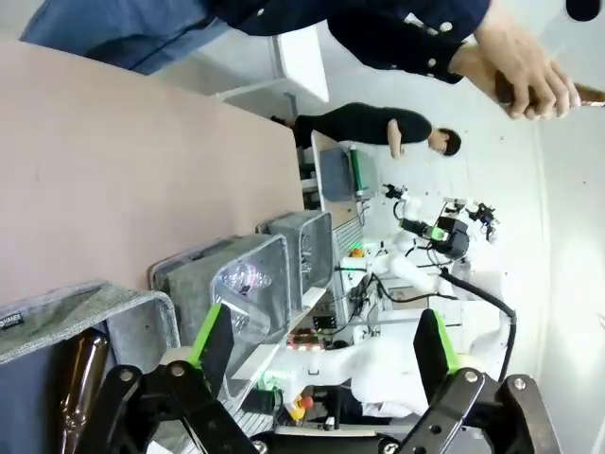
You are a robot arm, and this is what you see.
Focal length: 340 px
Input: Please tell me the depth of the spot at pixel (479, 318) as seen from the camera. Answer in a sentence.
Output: The spot at pixel (479, 318) appears at a camera distance of 333.5 cm.
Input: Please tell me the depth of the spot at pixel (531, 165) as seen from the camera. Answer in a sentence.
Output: The spot at pixel (531, 165) appears at a camera distance of 306.0 cm.
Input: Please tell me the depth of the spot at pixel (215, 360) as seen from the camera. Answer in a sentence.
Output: The spot at pixel (215, 360) appears at a camera distance of 12.1 cm.
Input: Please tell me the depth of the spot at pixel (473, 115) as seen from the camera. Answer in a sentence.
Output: The spot at pixel (473, 115) appears at a camera distance of 325.3 cm.
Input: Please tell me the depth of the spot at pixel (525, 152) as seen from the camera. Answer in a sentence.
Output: The spot at pixel (525, 152) appears at a camera distance of 307.8 cm.
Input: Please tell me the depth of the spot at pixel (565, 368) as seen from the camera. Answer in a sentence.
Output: The spot at pixel (565, 368) appears at a camera distance of 250.9 cm.
